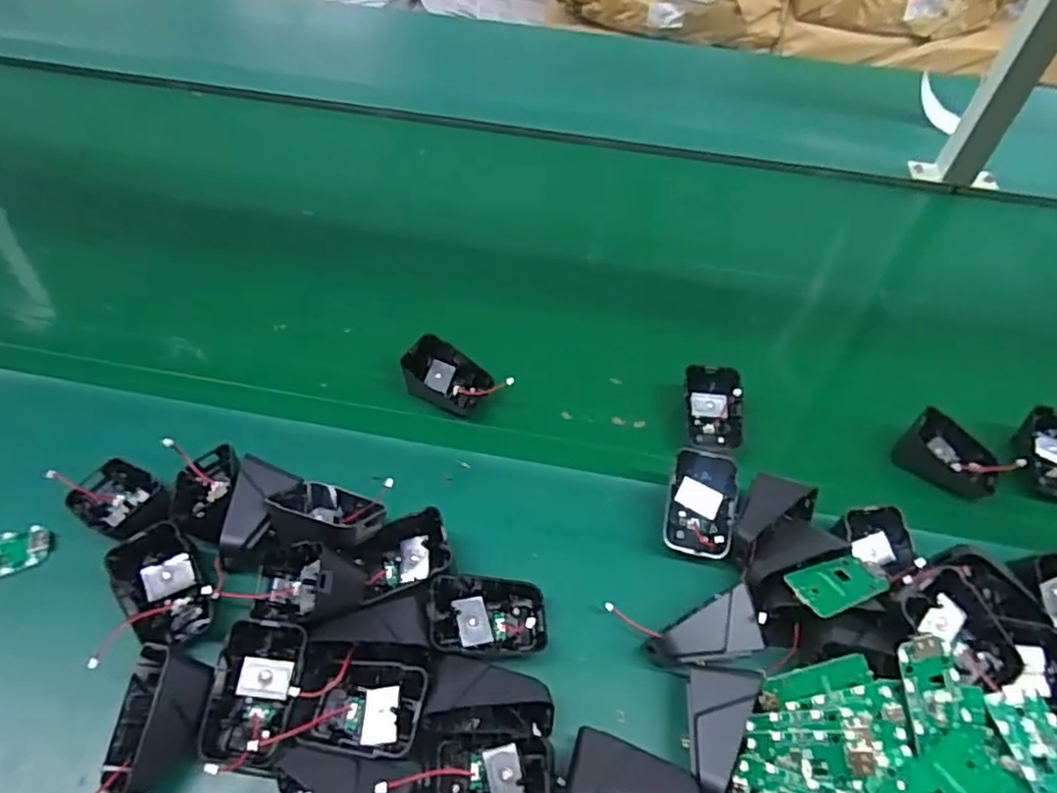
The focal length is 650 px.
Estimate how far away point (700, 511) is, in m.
0.427
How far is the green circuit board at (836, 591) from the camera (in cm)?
38.8
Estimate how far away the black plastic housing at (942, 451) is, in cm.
48.9
